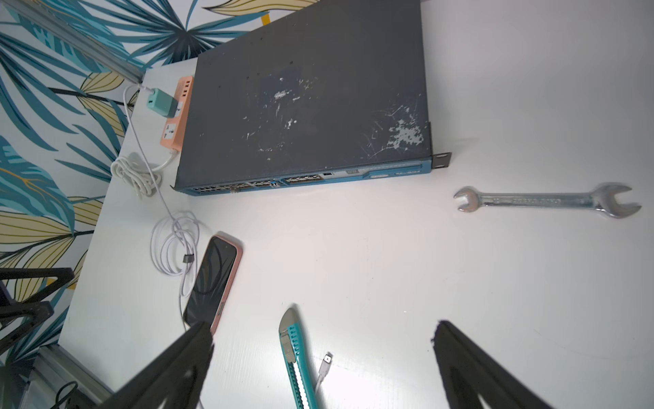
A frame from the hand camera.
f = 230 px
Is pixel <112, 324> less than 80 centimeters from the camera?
Yes.
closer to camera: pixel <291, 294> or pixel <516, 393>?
Comparing how far pixel <291, 294> and pixel <516, 393> are from the camera, the nearer is pixel <516, 393>.
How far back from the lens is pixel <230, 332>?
Relative to the camera, pixel <230, 332> sits at a depth of 37 centimeters.
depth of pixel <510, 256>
Seen from the camera, pixel <510, 256> lies at a depth of 25 centimeters.
